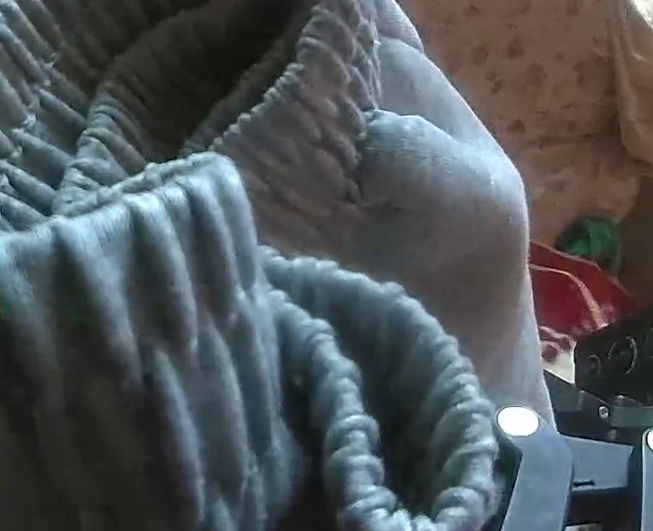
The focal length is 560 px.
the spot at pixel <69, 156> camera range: 3.0 in
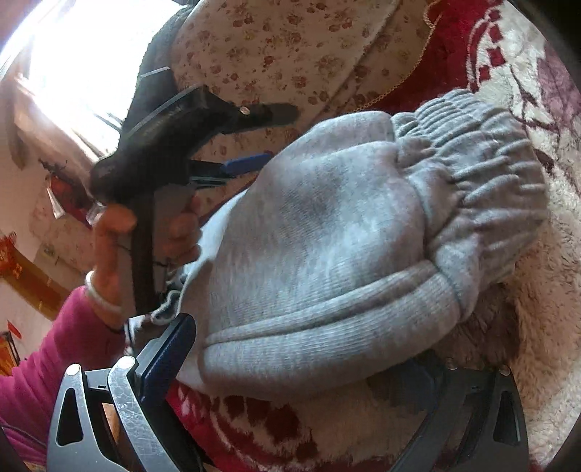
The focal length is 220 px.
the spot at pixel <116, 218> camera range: 4.9 in
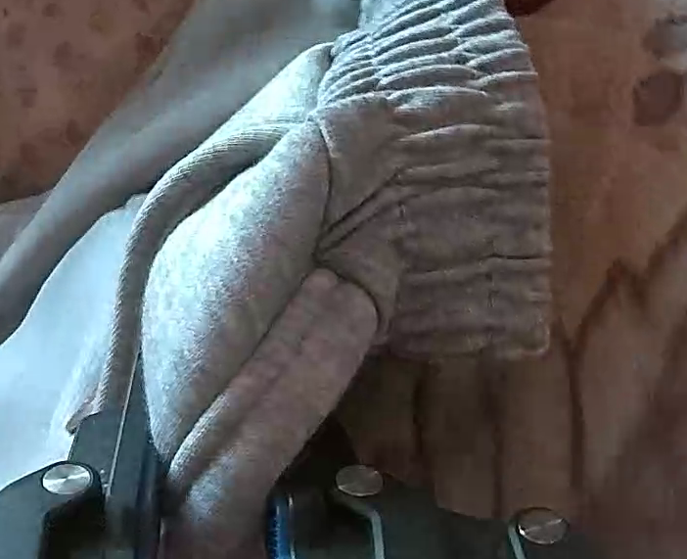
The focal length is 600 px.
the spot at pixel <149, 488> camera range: 3.2 in
